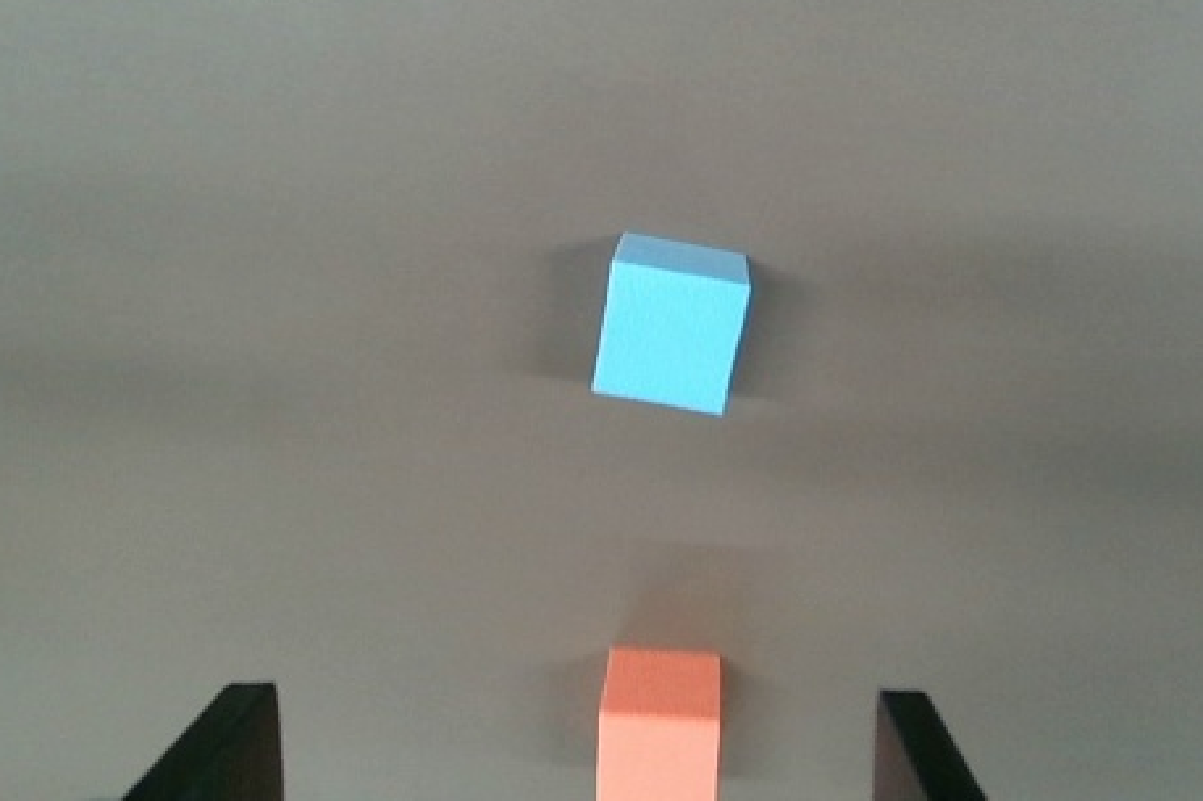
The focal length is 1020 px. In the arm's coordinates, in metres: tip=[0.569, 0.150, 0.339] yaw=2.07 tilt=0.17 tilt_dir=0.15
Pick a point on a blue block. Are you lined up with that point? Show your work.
Blue block: pixel (676, 311)
Where the gripper would land: (661, 306)
Gap right in the image ≈ 0.007 m
Gap up in the image ≈ -0.002 m
Image right, in the arm's axes = (cos(yaw), sin(yaw)) = (cos(2.07), sin(2.07)) = (-0.479, 0.878)
Image up, in the arm's axes = (-sin(yaw), cos(yaw)) = (-0.878, -0.479)
Move = gap right * image right + gap up * image up = 0.007 * (-0.479, 0.878) + (-0.002) * (-0.878, -0.479) = (-0.002, 0.007) m
Target = tip + move = (0.569, 0.150) + (-0.002, 0.007) = (0.567, 0.157) m
Distance to move = sqrt((-0.002)^2 + 0.007^2) = 0.007 m
Lined up (within 0.02 m)? 0.007 < 0.02, so yes
